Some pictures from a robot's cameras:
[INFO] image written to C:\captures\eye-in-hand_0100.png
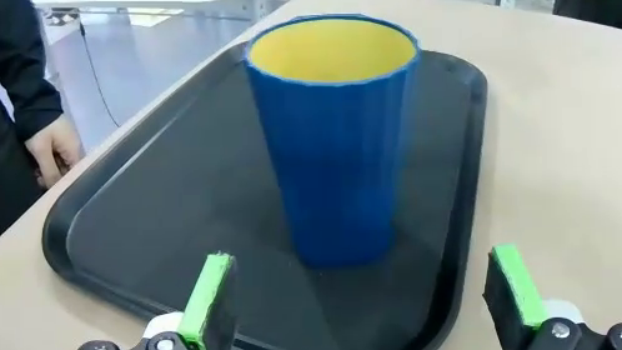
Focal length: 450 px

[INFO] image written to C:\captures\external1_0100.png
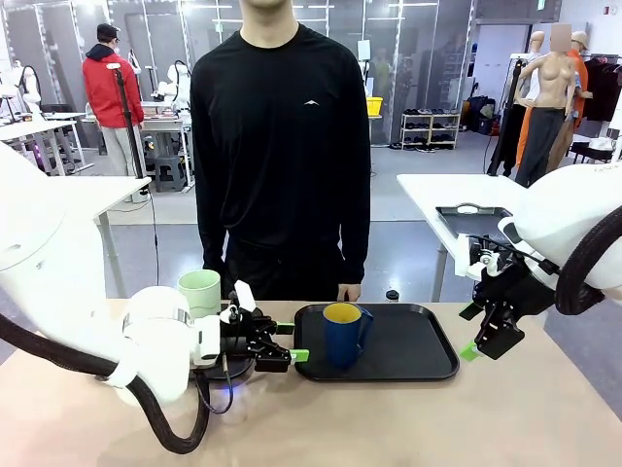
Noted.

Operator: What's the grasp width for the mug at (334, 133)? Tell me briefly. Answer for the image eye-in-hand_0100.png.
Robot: I'd put it at 0.063 meters.
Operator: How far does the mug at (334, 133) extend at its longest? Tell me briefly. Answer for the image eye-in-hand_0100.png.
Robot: It's 0.131 meters long.
